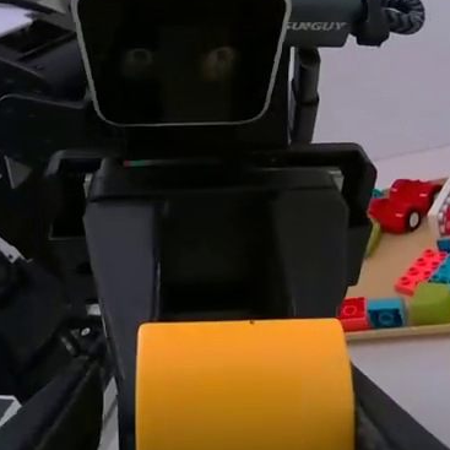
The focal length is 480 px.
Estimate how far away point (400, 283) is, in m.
0.49
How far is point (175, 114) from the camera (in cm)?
12.1
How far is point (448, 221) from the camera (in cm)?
51.6
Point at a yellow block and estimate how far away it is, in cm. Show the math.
Pixel: (245, 410)
Endpoints: (136, 405), (353, 405)
Span in pixels = 353 - 136 = 217 px
Physical span ≈ 3.2 cm
Distance = focal length × physical span / span in pixels = 480 × 3.2 / 217 = 7.1 cm
